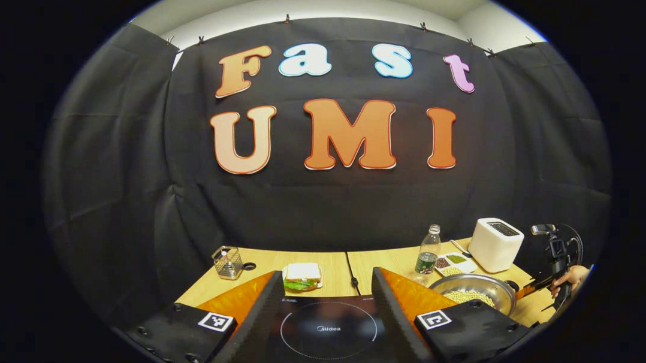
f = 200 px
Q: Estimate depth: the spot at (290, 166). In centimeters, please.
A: 73.9cm
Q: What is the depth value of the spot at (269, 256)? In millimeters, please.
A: 721mm
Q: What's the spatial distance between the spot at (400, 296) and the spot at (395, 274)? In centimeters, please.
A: 3.2cm
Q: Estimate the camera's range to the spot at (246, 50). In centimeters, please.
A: 67.1cm
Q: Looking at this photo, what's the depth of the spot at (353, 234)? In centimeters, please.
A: 76.7cm
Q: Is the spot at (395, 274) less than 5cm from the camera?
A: No
